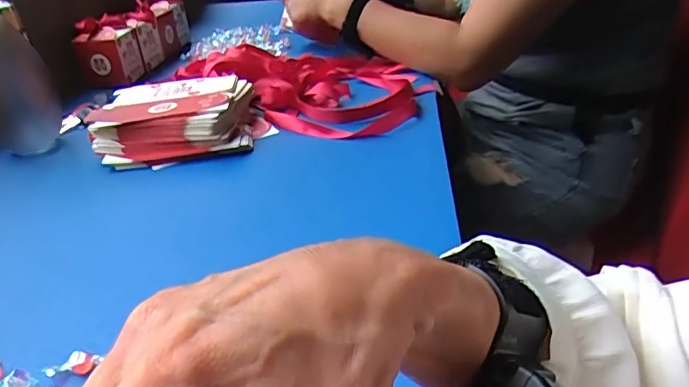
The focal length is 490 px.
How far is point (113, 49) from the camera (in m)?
0.851
